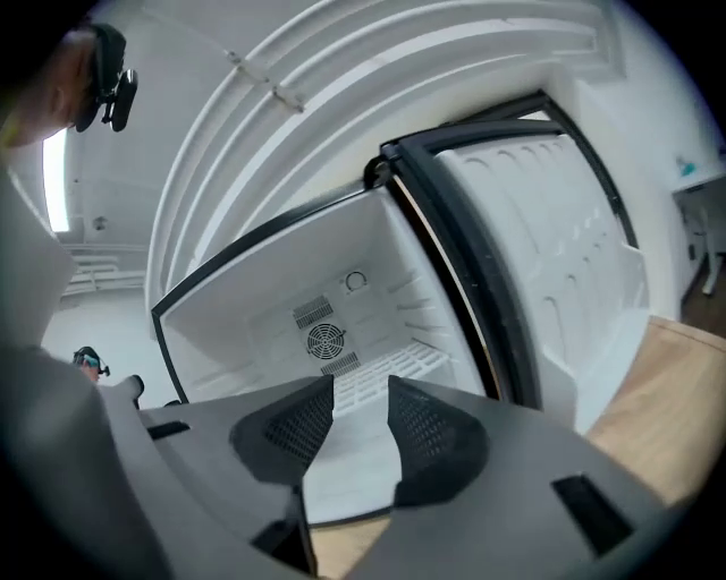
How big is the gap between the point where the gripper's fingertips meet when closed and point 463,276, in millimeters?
129

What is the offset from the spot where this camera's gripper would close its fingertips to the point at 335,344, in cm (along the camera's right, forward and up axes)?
(-5.4, 26.3, -6.4)

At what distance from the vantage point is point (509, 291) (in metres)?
0.128

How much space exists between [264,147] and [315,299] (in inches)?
34.31

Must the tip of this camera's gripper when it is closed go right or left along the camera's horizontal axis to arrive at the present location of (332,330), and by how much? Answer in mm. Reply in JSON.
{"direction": "left", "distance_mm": 59}

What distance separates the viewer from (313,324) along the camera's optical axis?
14.94 inches

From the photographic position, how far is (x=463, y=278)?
0.487ft

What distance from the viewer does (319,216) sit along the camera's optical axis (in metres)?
0.190

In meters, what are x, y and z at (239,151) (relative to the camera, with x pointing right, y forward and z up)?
(-0.577, 0.564, 0.667)

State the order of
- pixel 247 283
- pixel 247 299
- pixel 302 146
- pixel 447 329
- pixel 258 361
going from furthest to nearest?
pixel 302 146 > pixel 258 361 > pixel 247 299 > pixel 247 283 > pixel 447 329

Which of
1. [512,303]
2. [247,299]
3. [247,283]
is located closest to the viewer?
[512,303]

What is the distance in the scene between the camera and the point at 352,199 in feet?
0.631

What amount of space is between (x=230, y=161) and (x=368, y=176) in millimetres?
903

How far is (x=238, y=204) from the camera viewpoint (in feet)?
2.857

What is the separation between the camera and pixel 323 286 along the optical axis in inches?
15.31

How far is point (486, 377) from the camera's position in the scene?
0.573ft

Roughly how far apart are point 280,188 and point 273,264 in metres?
0.900

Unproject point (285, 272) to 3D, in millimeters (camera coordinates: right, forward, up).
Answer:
(-128, 268, 33)

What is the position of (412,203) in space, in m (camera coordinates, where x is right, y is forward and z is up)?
(0.057, 0.179, 0.102)

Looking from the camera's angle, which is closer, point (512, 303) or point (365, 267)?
point (512, 303)

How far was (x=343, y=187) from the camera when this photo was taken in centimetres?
19.3

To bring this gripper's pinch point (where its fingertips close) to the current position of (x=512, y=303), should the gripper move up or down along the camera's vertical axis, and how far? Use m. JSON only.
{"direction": "up", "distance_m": 0.043}

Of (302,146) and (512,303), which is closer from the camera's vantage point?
(512,303)

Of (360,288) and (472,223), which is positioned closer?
(472,223)

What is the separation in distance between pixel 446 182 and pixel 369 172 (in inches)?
3.68

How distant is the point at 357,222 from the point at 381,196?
49 millimetres

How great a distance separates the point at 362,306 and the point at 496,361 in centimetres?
28.2
